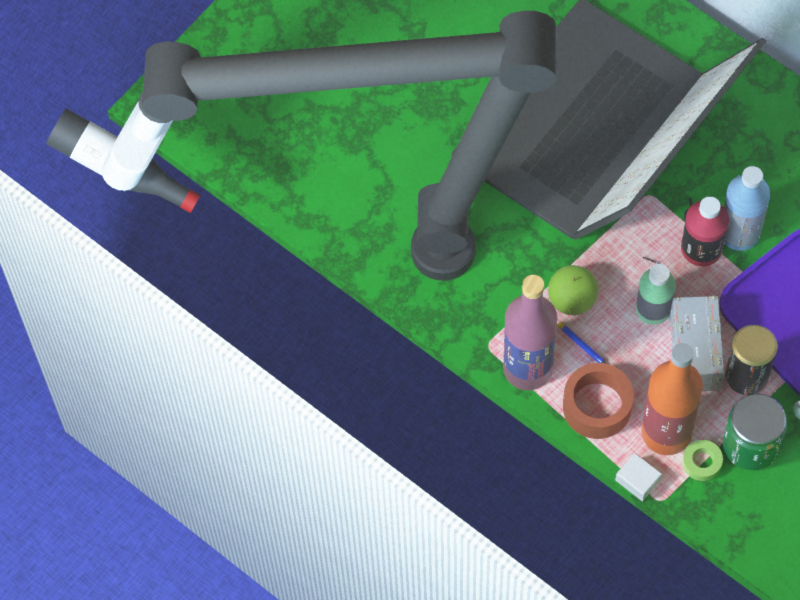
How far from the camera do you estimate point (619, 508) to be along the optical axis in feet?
15.434

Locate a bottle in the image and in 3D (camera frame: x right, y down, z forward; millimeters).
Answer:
[704,232], at (459, -102, 3844)

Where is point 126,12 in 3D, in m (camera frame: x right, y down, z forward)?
(-0.554, -0.582, 5.165)

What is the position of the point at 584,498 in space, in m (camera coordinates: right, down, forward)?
(0.341, 0.367, 4.714)

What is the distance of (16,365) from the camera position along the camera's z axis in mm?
4849

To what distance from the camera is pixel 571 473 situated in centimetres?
473.5

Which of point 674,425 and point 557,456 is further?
point 557,456

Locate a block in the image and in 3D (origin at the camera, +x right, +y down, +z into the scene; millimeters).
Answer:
[638,477], at (352, 262, 3767)

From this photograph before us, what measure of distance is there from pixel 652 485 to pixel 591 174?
20.83 inches

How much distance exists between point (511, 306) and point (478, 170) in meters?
0.208

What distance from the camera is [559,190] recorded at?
3.987 metres

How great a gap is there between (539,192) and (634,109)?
8.32 inches

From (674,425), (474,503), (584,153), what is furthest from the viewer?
(474,503)

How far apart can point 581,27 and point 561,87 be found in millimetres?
115

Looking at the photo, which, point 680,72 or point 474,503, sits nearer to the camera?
point 680,72

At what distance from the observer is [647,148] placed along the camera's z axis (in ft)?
13.040

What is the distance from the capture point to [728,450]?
3783 mm

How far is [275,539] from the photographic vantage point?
429.3 cm

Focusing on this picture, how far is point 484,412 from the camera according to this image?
4789 millimetres
